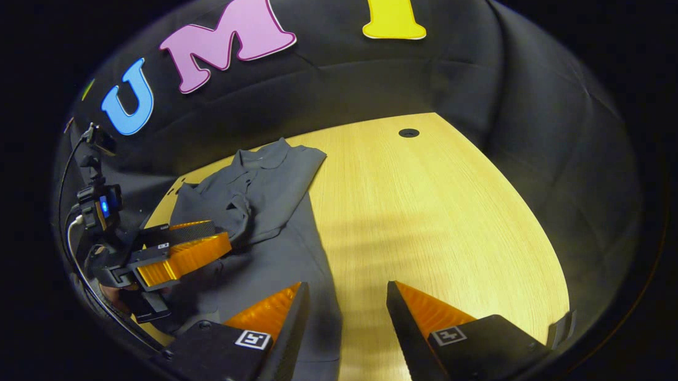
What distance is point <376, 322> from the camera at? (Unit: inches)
6.9
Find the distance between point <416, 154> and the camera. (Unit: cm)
39.8
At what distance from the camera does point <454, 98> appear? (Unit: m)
0.471
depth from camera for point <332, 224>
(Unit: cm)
30.7
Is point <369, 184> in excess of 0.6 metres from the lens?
No.
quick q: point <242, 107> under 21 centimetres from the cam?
No.
